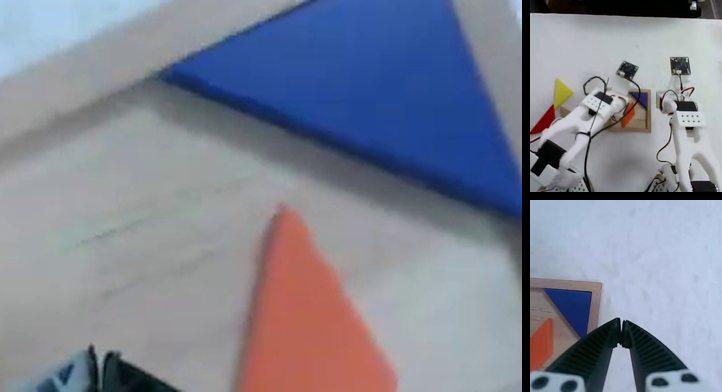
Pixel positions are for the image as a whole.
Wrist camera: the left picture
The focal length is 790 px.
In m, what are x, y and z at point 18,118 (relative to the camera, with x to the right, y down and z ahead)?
(-0.040, -0.013, 0.128)

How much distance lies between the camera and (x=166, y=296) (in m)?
0.137

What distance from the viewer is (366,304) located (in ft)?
0.465

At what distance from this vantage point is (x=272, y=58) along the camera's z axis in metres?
0.133

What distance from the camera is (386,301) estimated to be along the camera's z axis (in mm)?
142

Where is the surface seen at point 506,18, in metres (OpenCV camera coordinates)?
(0.039, -0.029, 0.139)

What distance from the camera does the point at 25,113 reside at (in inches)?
5.06

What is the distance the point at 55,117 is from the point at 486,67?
7.1cm

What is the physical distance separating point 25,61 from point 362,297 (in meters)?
0.071

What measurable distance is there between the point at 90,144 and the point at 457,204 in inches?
2.52

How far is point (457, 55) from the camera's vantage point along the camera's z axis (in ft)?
0.449

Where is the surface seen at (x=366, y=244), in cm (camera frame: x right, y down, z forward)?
(1.8, 0.8, 14.2)

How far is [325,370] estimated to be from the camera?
5.51 inches

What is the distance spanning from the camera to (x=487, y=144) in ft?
0.453

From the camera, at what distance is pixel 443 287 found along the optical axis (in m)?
0.143

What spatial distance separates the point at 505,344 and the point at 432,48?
5.2 centimetres

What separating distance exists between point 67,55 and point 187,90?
0.069ft
